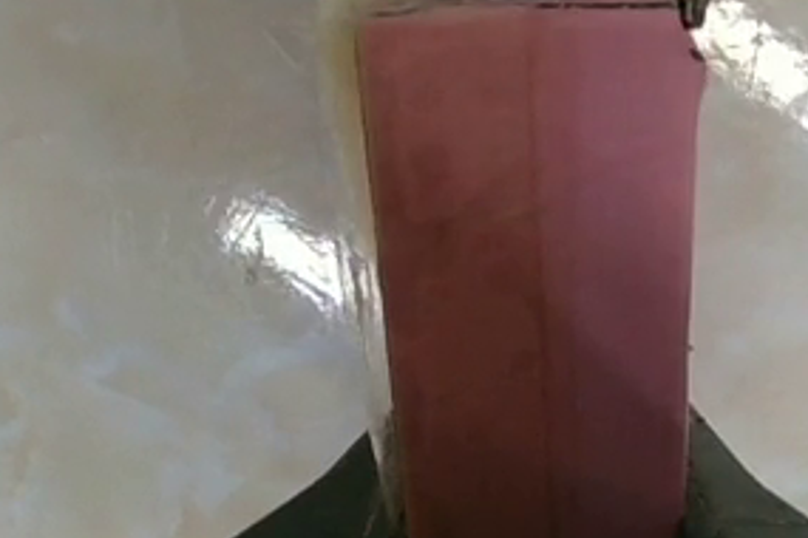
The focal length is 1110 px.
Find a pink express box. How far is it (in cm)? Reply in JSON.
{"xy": [520, 18], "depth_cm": 7.6}
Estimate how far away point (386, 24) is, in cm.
7.6
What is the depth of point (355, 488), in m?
0.106
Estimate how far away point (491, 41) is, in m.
0.076
